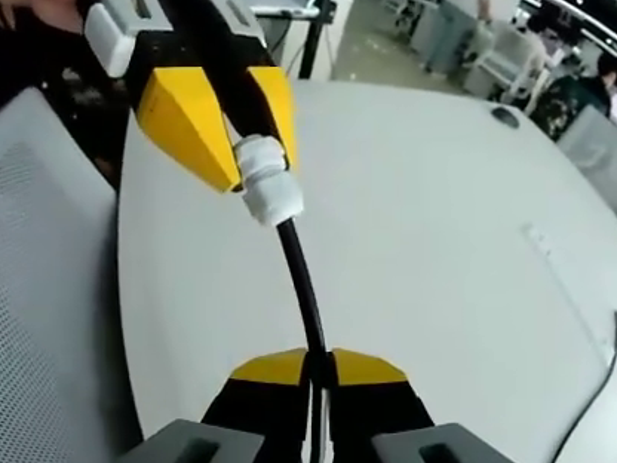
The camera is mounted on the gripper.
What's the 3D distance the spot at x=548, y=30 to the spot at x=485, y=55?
946 mm
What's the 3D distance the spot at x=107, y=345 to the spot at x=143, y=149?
261 mm
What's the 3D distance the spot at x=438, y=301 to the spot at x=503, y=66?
2963 mm
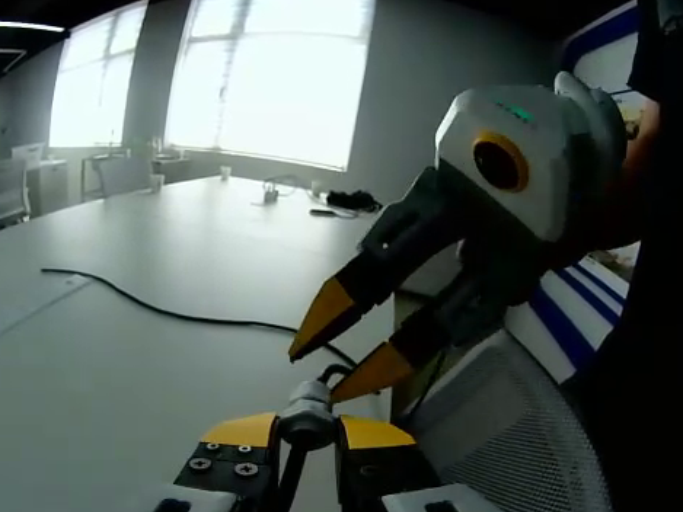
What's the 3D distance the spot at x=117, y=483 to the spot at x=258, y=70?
2972 mm
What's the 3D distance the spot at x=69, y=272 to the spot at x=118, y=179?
1004 mm
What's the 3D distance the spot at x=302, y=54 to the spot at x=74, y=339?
2722 mm
